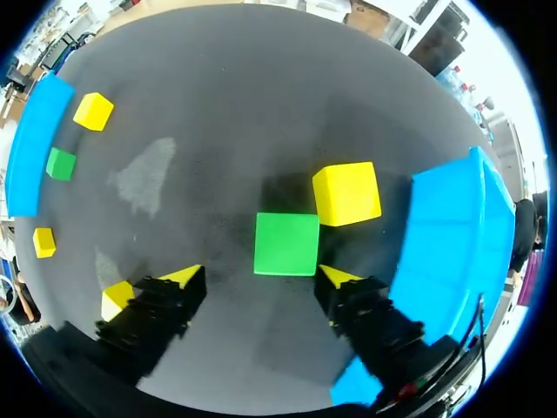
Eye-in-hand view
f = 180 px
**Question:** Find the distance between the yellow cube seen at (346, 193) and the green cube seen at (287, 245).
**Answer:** about 3.7 cm

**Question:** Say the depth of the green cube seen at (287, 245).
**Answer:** about 8.0 cm

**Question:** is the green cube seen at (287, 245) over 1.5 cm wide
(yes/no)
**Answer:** yes

